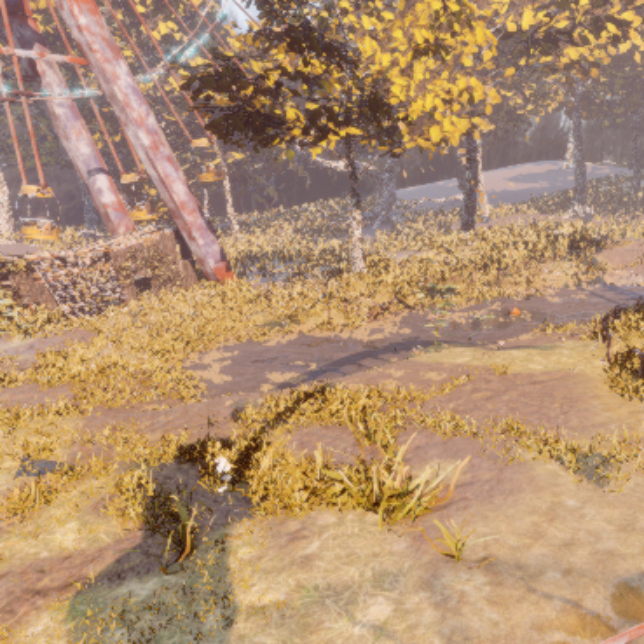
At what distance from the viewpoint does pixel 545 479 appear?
9575mm

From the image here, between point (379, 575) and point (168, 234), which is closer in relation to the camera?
point (379, 575)

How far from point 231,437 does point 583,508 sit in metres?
7.26

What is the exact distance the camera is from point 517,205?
7265cm

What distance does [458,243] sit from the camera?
40064mm

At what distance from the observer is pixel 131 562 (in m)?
8.84

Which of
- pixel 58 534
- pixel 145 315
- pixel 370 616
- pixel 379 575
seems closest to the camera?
pixel 370 616

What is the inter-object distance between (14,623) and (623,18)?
42275mm

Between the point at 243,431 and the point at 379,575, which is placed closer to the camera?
the point at 379,575

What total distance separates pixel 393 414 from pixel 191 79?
63.8 feet

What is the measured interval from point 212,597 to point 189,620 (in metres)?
0.37

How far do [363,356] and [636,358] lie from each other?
9.29m

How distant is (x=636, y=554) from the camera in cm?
726

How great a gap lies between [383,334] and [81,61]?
20.7m

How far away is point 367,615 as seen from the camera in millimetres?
6922

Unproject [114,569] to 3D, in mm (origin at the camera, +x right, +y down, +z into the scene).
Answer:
(-3047, 3748, 8732)

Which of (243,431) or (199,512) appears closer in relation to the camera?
(199,512)

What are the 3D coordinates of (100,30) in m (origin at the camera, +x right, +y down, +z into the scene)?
(-10.36, -13.92, 29.78)

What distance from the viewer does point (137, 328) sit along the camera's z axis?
27.4 metres

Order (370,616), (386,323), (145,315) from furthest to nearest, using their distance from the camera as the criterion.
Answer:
(145,315) → (386,323) → (370,616)

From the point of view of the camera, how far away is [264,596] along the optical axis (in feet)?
24.8

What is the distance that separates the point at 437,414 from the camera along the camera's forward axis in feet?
41.9

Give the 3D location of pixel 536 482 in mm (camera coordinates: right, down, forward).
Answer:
(3891, 2916, 9486)
